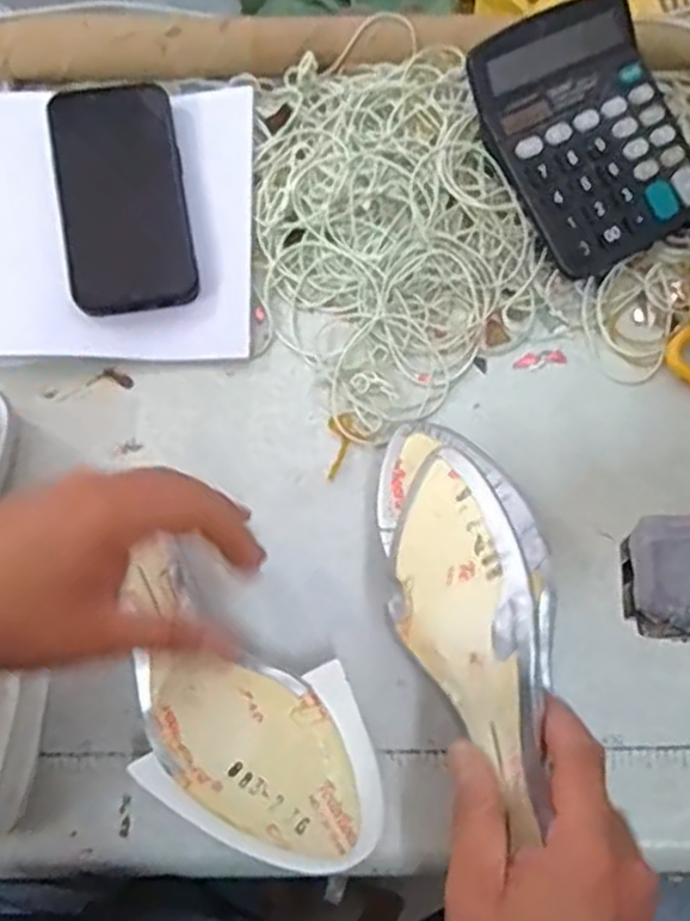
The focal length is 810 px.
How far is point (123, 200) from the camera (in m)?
0.497
